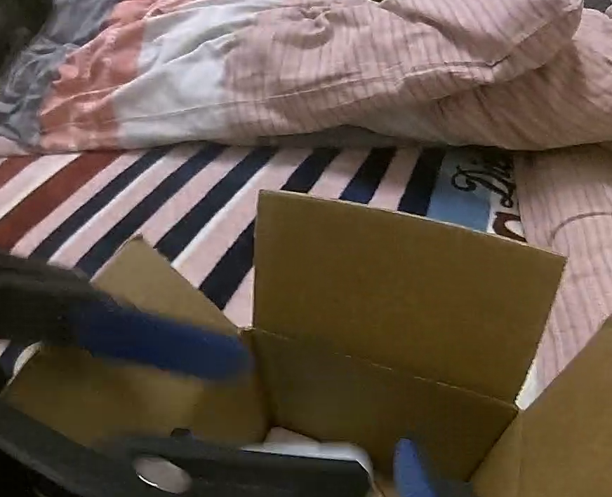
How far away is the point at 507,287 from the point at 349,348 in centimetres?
7.5

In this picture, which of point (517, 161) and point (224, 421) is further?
point (517, 161)

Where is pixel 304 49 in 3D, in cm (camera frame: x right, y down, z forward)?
(0.0, -23.9, 47.7)

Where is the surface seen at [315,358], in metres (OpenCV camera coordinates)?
(0.005, 0.051, 0.197)

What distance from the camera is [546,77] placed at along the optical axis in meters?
0.380

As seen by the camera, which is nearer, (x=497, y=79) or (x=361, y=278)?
(x=361, y=278)

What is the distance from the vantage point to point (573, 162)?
41.8 cm

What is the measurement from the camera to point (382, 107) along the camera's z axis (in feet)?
1.452

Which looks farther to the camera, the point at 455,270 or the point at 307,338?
the point at 307,338

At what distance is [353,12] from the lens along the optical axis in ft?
1.567

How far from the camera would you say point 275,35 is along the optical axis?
19.08 inches

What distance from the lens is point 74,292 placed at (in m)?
0.110

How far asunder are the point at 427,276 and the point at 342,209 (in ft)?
0.138

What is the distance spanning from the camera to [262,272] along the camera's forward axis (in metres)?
0.190

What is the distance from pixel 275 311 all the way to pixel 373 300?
1.82 inches

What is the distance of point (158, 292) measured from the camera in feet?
0.558

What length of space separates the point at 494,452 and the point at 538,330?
0.066 meters
